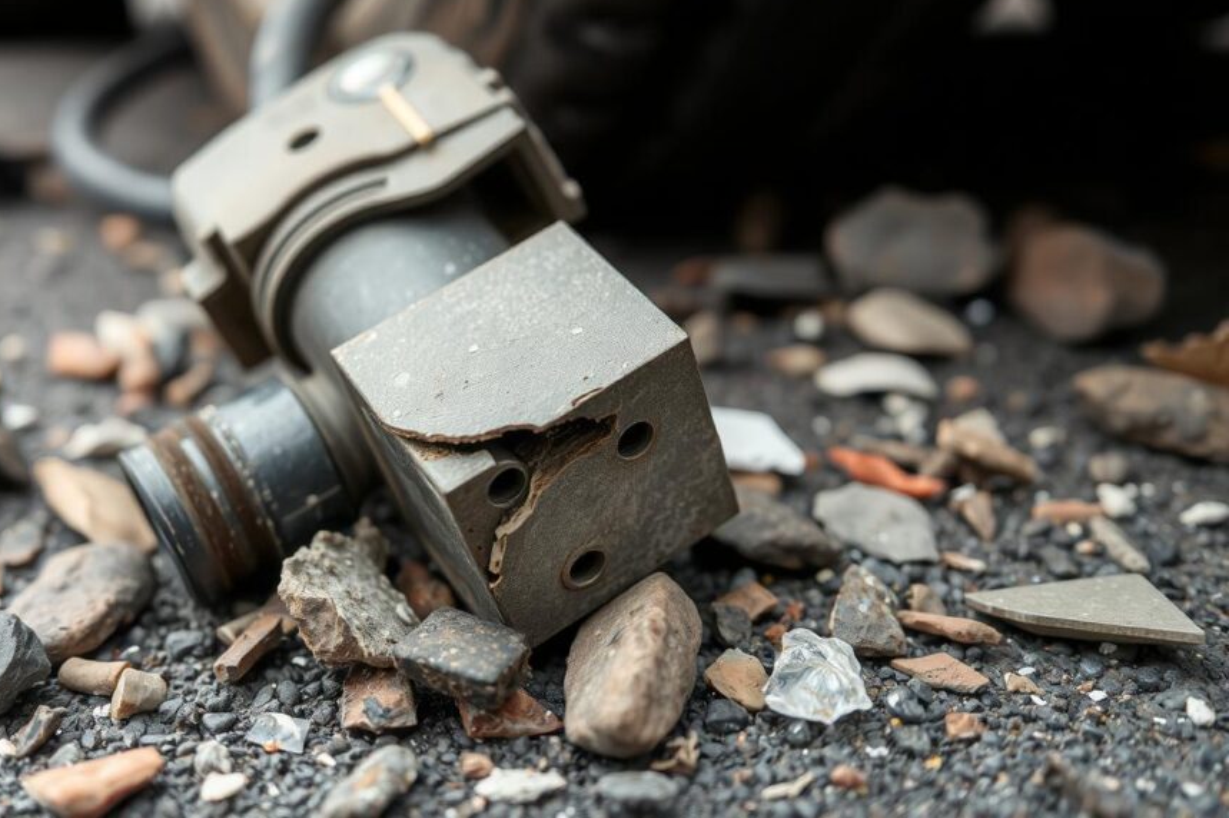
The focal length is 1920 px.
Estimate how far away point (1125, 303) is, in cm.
58.5
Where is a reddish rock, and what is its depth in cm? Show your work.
Pixel: (631, 669)
Endpoints: (597, 752), (671, 579)
Apparent size = sqrt((671 - 597)^2 + (752 - 579)^2) = 188 px
Physical size: about 4.2 cm
Distance = focal length * physical size / apparent size = 1920 * 4.2 / 188 = 42.9 cm
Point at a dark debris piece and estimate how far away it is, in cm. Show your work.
Pixel: (464, 657)
Endpoints: (397, 644), (525, 671)
Apparent size = sqrt((525 - 397)^2 + (671 - 644)^2) = 131 px
Physical size: about 2.9 cm
Distance = focal length * physical size / apparent size = 1920 * 2.9 / 131 = 42.5 cm
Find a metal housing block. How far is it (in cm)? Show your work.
Pixel: (542, 432)
Endpoints: (448, 285), (633, 581)
Apparent size = sqrt((633 - 448)^2 + (581 - 285)^2) = 349 px
Physical size: about 7.8 cm
Distance = focal length * physical size / apparent size = 1920 * 7.8 / 349 = 42.9 cm
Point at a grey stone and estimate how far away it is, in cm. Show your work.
Pixel: (1090, 609)
Endpoints: (965, 597), (1202, 629)
Apparent size = sqrt((1202 - 965)^2 + (629 - 597)^2) = 239 px
Physical size: about 5.7 cm
Distance = focal length * physical size / apparent size = 1920 * 5.7 / 239 = 45.8 cm
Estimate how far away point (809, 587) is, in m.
0.482
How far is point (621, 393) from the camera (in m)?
0.419
